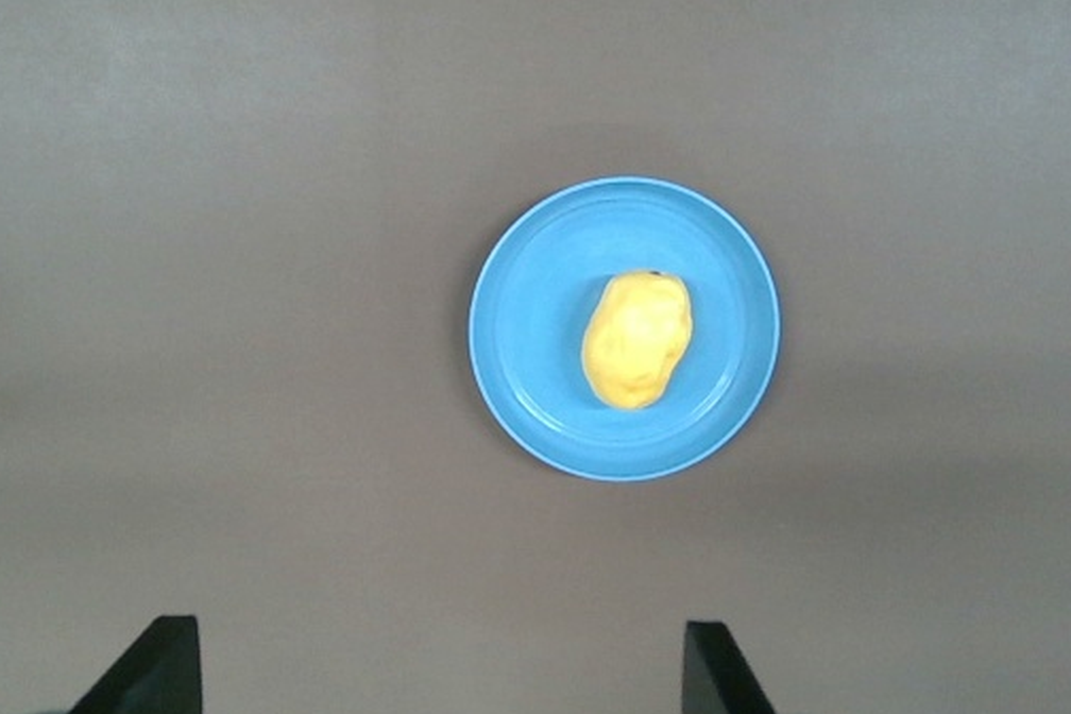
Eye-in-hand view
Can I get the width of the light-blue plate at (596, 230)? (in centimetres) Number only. 19.9
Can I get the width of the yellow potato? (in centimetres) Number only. 6.0
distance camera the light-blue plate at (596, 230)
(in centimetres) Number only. 53.2
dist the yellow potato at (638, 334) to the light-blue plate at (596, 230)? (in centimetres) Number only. 7.9
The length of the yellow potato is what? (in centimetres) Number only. 8.8
